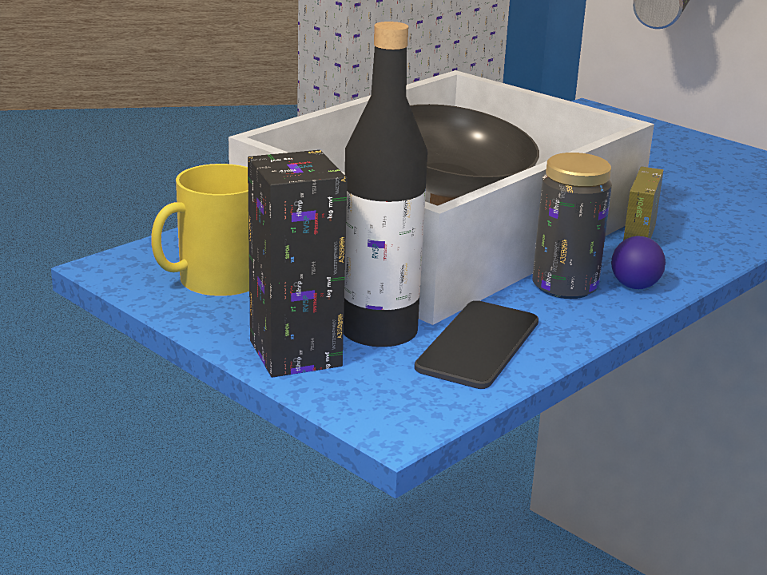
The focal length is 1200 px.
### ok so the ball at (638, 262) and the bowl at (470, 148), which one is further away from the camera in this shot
The bowl

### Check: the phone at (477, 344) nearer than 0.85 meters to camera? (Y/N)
N

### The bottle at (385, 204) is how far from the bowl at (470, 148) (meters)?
0.40 meters

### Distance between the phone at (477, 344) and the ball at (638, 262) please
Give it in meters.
0.22 meters

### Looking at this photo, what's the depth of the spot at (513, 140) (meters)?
1.44 meters

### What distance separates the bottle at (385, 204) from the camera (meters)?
1.08 meters

